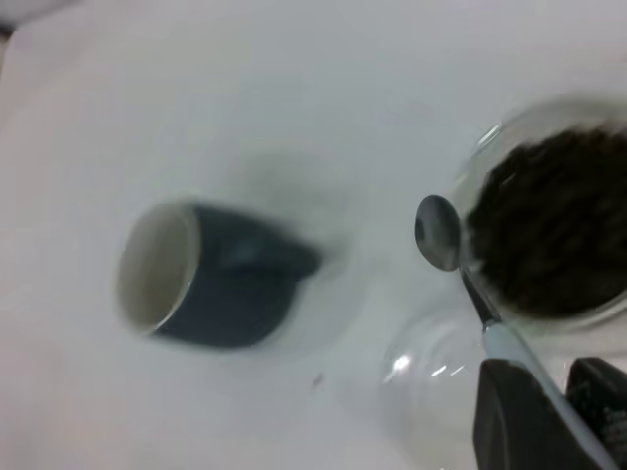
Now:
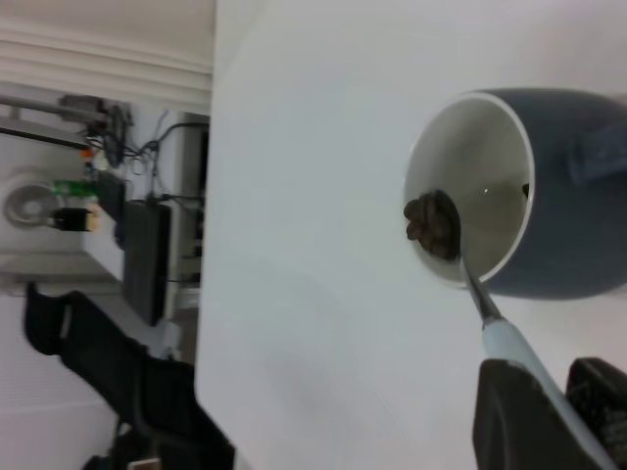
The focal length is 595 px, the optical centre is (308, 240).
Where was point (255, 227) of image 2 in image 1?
[0, 283]
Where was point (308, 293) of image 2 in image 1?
[42, 346]
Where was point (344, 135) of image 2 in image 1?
[96, 212]
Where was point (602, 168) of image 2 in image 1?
[234, 258]
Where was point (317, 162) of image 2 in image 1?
[70, 230]
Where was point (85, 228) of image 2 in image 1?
out of view
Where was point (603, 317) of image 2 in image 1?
[249, 363]
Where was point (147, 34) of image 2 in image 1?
out of view
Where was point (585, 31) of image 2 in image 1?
[261, 173]
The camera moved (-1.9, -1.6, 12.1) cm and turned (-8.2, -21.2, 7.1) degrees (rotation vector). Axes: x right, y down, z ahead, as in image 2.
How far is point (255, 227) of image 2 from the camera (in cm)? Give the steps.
Match in image 1: (0, 283)
Lens distortion: small
Without the rotation = (0, 283) rotated by (8.2, 21.2, -7.1) degrees = (246, 218)
Parallax in x = 246 − 255 = -9 px, too small to triangulate
Estimated depth ≈ 64.3 cm
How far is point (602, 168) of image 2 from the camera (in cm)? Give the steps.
Match in image 1: (234, 258)
Lens distortion: small
Without the rotation = (234, 258) rotated by (8.2, 21.2, -7.1) degrees = (455, 166)
Parallax in x = 455 − 602 = -147 px
Pixels from centre = 455 − 308 = 147 px
Depth = (focal length × move right − pixels from centre × move ahead) / parallax = (595 × (-1.9) − 147 × 12.1) / (-147) = (-1130.5 − 1778.7) / (-147) = -2909.2 / (-147) = 19.8 cm
